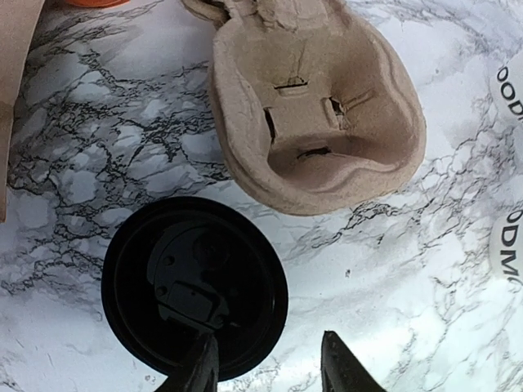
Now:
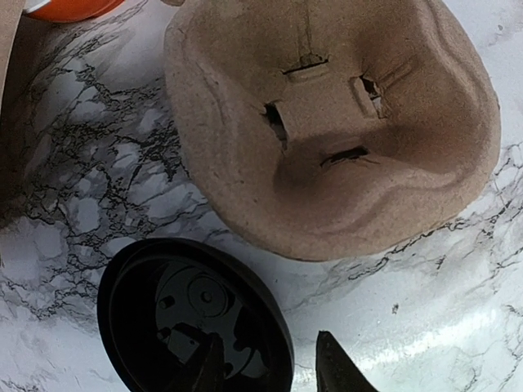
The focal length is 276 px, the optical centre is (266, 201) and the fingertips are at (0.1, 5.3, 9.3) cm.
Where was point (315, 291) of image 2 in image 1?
[287, 256]
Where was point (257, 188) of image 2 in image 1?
[269, 161]
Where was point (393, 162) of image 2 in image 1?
[353, 156]
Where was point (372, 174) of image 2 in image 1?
[341, 161]
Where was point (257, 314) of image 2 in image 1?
[264, 260]
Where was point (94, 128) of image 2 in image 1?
[96, 109]
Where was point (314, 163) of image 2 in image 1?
[292, 156]
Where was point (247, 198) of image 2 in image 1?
[266, 165]
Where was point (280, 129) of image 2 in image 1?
[271, 128]
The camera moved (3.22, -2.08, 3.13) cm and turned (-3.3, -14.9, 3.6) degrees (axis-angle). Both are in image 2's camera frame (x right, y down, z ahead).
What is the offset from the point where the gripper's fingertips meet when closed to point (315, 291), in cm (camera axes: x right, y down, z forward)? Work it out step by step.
Same point in image 1: (287, 256)
Lens distortion: small
Without the rotation = (287, 256) rotated by (3.3, 14.9, -3.6) degrees = (365, 238)
Disparity in y = 238 - 291 = -53 px
Pixels from centre = 238 - 201 = 37 px
Depth = (focal length · move down - pixels from centre · move ahead) / disparity = (276 · (-2.08) - 37 · 3.13) / (-53) = (-574.08 - 115.81) / (-53) = -689.89 / (-53) = 13.0 cm
Right of the camera ≈ 2.4 cm
Down from the camera ≈ 4.4 cm
From the fingertips = (right, down, depth) - fingertips = (2.4, 4.4, 13.0) - (0.1, 5.3, 9.3) = (2.3, -0.9, 3.7) cm
If I closed now, would that point be between the fingertips? no
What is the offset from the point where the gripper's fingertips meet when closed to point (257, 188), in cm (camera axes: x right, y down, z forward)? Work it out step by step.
Same point in image 1: (269, 161)
Lens distortion: small
Without the rotation = (269, 161) rotated by (3.3, 14.9, -3.6) degrees = (340, 140)
Disparity in x = 340 - 257 = 83 px
Pixels from centre = 340 - 266 = 74 px
Depth = (focal length · move right - pixels from centre · move ahead) / disparity = (276 · 3.22 - 74 · 3.13) / 83 = (888.72 - 231.62) / 83 = 657.1 / 83 = 7.9 cm
Right of the camera = (x - centre x) · depth / focal length = (257 - 266) · 7.9 / 276 = -0.3 cm
Down from the camera = (y - centre y) · depth / focal length = (188 - 201) · 7.9 / 276 = -0.4 cm
From the fingertips = (right, down, depth) - fingertips = (-0.3, -0.4, 7.9) - (0.1, 5.3, 9.3) = (-0.4, -5.7, -1.4) cm
If I closed now, would that point be between the fingertips? no
